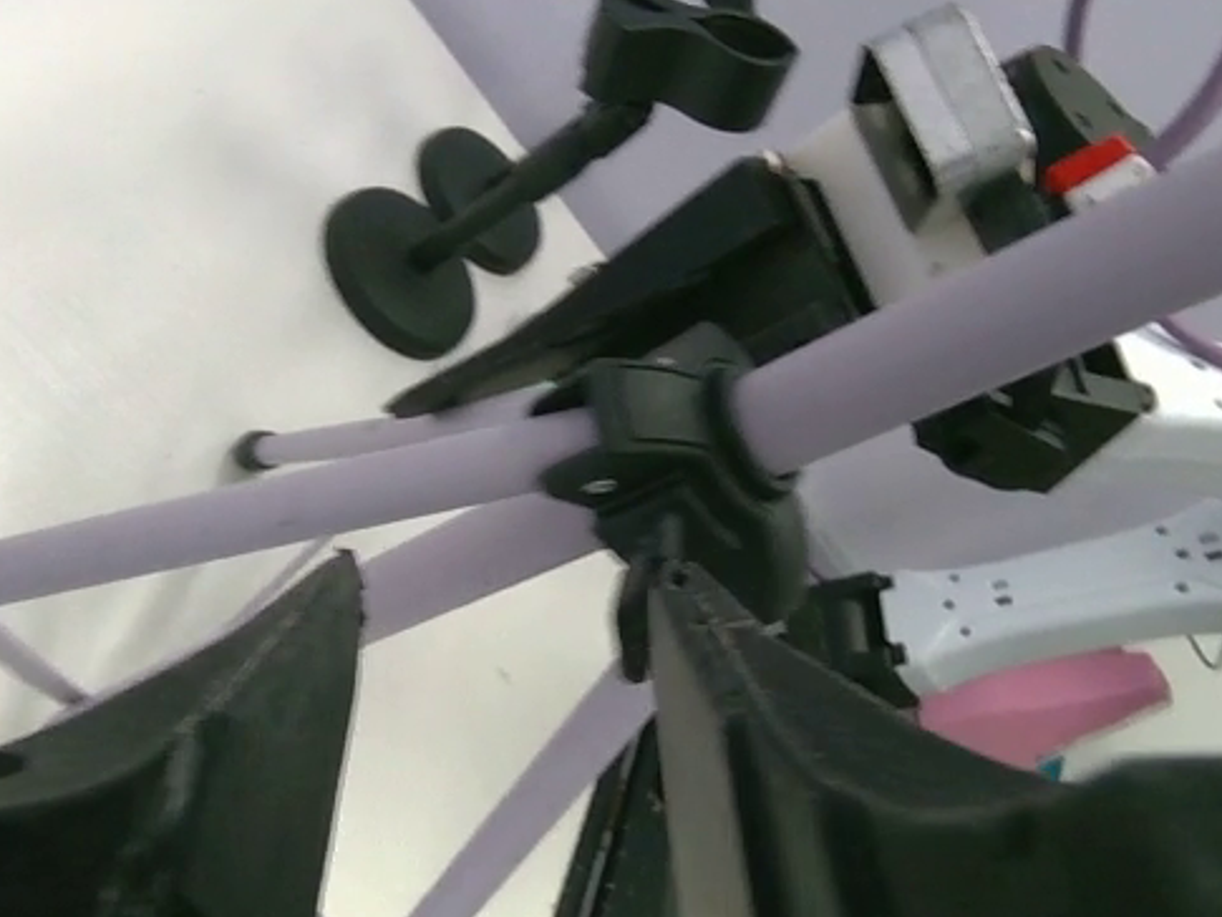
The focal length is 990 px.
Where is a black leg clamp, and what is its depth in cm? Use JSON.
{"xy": [673, 479], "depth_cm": 16.4}
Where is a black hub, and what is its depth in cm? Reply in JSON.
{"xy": [414, 308], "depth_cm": 57.3}
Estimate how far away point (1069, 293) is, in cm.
13.8
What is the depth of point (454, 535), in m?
0.206
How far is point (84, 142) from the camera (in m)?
0.458
